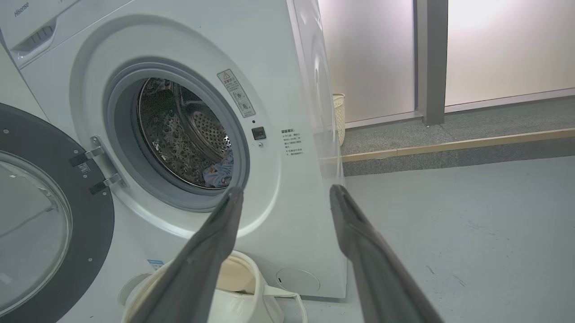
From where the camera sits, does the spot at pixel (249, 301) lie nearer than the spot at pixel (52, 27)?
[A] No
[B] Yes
A
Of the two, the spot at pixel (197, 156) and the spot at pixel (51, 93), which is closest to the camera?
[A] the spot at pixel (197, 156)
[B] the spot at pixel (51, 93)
B
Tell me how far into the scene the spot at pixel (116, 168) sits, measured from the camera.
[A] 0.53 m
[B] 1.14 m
A
